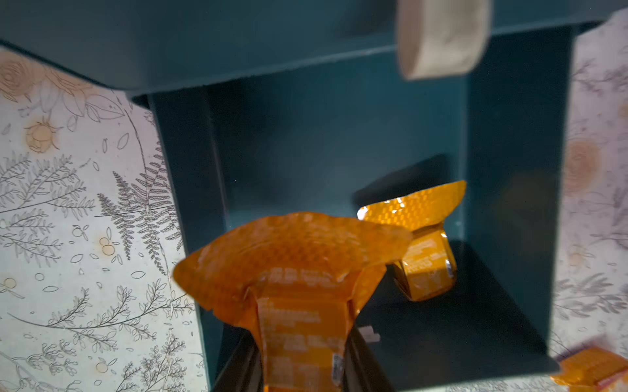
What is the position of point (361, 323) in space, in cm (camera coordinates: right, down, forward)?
(3.9, 7.9, 15.4)

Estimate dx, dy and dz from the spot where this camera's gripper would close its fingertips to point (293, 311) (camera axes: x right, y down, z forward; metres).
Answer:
(-0.004, -0.018, -0.025)

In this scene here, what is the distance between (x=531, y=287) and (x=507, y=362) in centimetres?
4.0

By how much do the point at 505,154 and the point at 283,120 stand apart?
0.129 metres

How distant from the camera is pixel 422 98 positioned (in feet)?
0.470

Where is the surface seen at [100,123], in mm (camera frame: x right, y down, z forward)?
(-136, -50, 146)

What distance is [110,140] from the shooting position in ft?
0.485

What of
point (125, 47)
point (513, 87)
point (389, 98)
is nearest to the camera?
point (125, 47)

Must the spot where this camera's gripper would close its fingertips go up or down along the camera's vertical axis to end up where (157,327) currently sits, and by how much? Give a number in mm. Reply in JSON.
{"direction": "down", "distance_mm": 39}

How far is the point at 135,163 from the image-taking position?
15.0 centimetres

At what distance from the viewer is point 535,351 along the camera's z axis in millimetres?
118

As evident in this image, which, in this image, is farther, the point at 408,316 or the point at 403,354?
the point at 408,316

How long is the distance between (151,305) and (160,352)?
3.8 centimetres

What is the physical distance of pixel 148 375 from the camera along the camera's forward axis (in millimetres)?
175

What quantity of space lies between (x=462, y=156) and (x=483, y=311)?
0.098 metres

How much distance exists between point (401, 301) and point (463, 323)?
0.126 ft

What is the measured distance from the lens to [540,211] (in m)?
0.105

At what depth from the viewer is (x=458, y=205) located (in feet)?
0.510

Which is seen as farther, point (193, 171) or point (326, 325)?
point (193, 171)

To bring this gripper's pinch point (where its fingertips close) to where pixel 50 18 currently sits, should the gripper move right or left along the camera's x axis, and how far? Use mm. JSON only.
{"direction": "left", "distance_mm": 51}

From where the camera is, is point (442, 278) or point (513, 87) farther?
point (442, 278)

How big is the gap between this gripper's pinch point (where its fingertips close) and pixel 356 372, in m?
0.032

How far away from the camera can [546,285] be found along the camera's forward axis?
108 mm

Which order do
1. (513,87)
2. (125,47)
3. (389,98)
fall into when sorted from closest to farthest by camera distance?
1. (125,47)
2. (513,87)
3. (389,98)

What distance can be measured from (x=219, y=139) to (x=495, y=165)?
6.63 inches

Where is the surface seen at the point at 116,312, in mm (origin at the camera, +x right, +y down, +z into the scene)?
(-144, 78, 167)

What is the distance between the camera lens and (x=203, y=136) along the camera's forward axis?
134 millimetres
